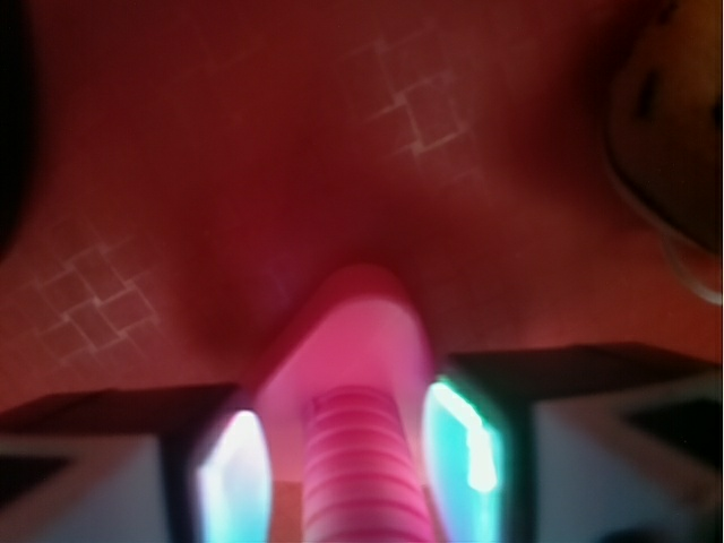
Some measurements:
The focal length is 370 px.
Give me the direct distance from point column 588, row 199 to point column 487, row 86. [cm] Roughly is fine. They're about 3 centimeters apart.
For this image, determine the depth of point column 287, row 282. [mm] 69 millimeters or so.
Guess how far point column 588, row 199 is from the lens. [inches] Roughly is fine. It's about 3 inches away.
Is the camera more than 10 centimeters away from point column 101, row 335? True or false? False.
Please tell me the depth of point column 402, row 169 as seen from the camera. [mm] I'd estimate 61 millimeters.
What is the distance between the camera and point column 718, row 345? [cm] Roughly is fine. That's 9 centimeters.
